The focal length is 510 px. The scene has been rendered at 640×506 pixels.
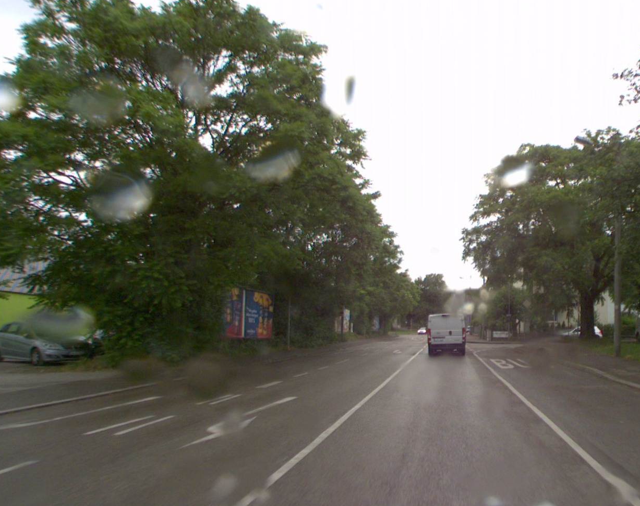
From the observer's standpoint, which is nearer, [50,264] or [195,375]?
[195,375]

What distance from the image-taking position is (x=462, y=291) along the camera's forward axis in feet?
172

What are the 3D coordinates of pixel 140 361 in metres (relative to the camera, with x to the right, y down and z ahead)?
(-5.92, 3.80, 19.23)

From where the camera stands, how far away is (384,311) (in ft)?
220

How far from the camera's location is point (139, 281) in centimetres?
1864

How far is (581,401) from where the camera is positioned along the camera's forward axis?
9074mm

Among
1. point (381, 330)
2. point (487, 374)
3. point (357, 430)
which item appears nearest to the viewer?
point (357, 430)

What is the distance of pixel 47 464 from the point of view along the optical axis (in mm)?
6521

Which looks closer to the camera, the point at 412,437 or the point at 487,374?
the point at 412,437

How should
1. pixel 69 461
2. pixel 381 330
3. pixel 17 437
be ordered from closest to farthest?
pixel 69 461, pixel 17 437, pixel 381 330

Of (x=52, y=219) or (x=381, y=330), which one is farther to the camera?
(x=381, y=330)

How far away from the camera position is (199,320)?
21.3m

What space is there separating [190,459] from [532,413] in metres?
5.42

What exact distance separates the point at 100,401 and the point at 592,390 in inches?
438

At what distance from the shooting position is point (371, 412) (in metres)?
9.03

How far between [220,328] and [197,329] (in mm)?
1102

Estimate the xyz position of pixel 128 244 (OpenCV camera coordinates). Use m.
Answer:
(-5.75, -0.14, 18.25)

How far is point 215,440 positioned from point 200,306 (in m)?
14.8

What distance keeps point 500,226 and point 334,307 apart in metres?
16.4

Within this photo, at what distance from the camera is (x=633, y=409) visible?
7696 millimetres

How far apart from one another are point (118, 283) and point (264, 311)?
12.0 metres

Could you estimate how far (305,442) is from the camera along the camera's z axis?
671 centimetres

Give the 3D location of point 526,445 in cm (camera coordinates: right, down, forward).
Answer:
(262, 242, 587)
